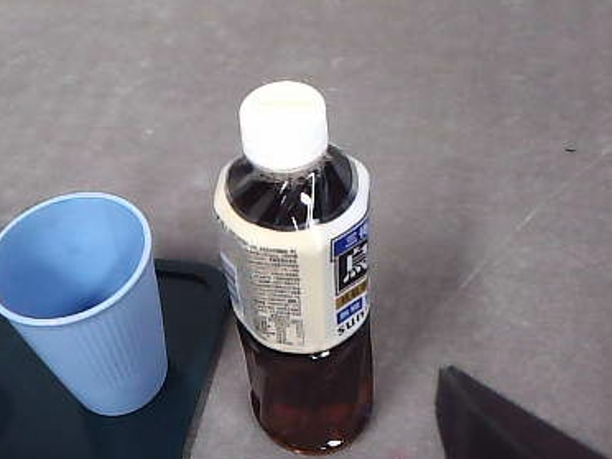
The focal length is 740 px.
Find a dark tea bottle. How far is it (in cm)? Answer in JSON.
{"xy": [301, 295], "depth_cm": 28.6}
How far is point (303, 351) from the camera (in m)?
0.31
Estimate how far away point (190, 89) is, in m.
0.60
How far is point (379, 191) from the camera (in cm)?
50.0
